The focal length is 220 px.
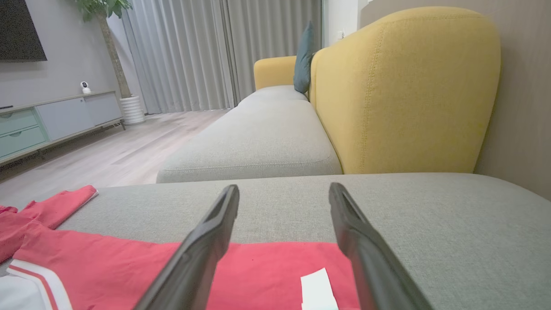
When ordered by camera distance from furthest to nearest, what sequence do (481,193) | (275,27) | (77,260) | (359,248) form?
1. (275,27)
2. (481,193)
3. (77,260)
4. (359,248)

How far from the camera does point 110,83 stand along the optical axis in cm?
320.8

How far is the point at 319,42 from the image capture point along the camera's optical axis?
3479mm

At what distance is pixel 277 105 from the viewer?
1363mm

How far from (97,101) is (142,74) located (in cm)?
141.0

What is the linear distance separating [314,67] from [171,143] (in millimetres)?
1456

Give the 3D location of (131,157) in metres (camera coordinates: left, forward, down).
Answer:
(1.182, 1.857, 0.022)

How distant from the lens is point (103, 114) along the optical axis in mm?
2615

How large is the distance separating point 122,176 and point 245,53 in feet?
9.024

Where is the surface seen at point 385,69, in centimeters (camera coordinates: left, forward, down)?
(-23.0, 47.3, -17.8)

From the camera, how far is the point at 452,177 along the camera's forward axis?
41.5cm

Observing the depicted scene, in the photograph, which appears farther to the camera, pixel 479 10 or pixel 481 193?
pixel 479 10

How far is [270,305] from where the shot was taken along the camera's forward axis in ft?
0.586

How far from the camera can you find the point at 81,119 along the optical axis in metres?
2.321

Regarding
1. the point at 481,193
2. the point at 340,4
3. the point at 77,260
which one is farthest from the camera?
the point at 340,4

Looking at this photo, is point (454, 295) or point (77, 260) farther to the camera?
point (77, 260)

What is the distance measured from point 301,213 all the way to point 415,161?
0.374 m

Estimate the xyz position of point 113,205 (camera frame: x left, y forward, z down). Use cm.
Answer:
(29.1, 39.7, 9.0)

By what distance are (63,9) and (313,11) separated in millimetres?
3094

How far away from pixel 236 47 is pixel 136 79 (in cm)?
173.1

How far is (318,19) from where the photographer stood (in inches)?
132.35

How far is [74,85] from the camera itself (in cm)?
268.2
